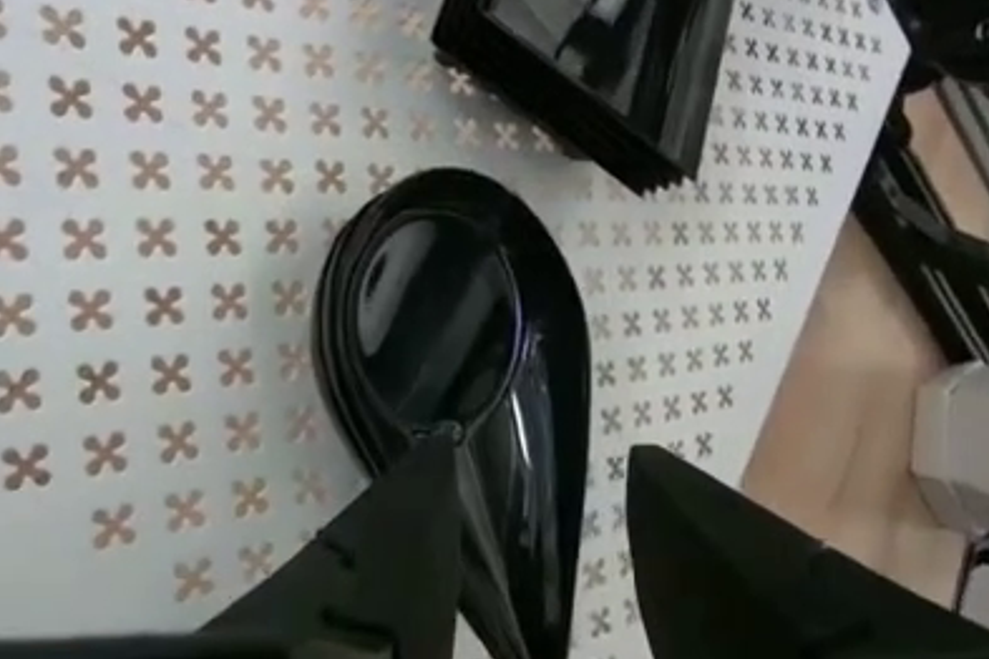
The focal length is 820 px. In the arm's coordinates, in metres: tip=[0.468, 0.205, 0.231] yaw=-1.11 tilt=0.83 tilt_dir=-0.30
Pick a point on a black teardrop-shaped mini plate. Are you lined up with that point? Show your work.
Black teardrop-shaped mini plate: pixel (446, 365)
Spot straight below the gripper: (358, 487)
Offset right in the picture ≈ 0.007 m
Offset up in the picture ≈ 0.021 m
Picture right, in the arm's axes = (cos(yaw), sin(yaw)) = (cos(-1.11), sin(-1.11)) = (0.445, -0.896)
Picture up, in the arm's axes = (-sin(yaw), cos(yaw)) = (0.896, 0.445)
Move = offset right × picture right + offset up × picture up = 0.007 × (0.445, -0.896) + 0.021 × (0.896, 0.445) = (0.022, 0.003) m
Target = tip + move = (0.468, 0.205) + (0.022, 0.003) = (0.490, 0.208) m
Distance to move = √(0.022² + 0.003²) = 0.022 m
Lined up (within 0.02 m)? 0.022 ≥ 0.02, so no
